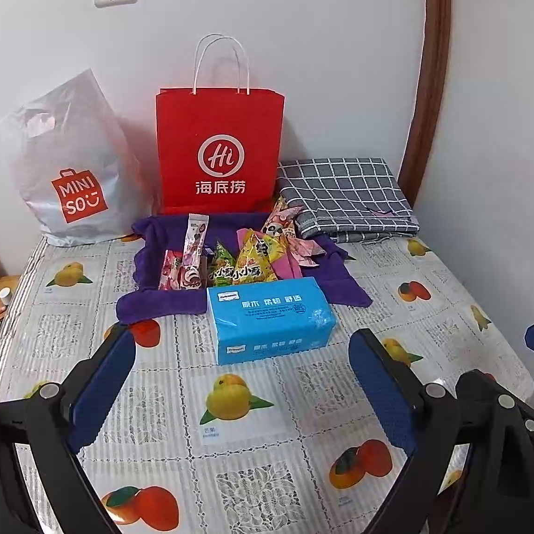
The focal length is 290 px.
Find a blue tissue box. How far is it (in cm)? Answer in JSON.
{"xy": [258, 320], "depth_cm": 33.4}
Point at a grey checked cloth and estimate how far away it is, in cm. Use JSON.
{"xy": [354, 199], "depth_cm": 62.8}
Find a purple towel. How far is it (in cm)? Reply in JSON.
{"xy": [163, 232], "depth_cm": 52.9}
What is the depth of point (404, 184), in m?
0.77
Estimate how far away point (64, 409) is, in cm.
6.1
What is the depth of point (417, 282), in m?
0.49
